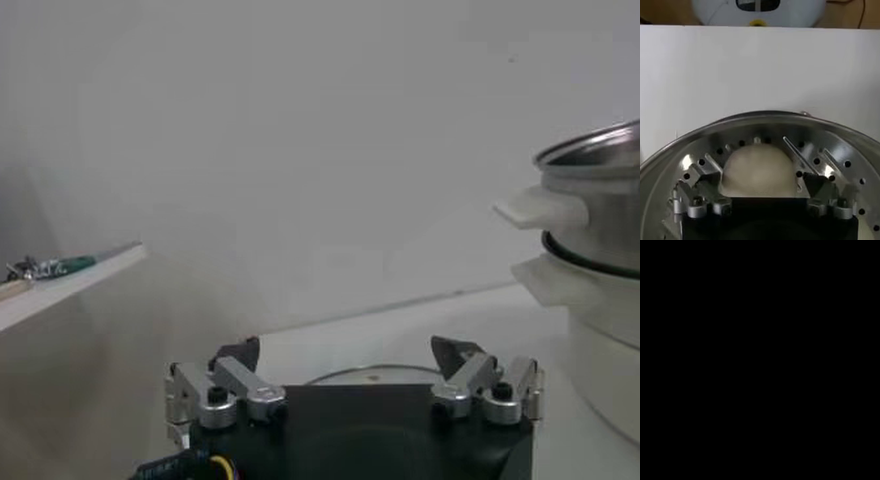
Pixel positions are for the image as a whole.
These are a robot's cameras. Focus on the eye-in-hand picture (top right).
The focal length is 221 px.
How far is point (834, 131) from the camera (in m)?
0.169
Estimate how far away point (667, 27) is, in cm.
37.1
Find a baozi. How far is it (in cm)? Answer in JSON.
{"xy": [756, 171], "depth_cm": 21.6}
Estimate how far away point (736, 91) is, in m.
0.376
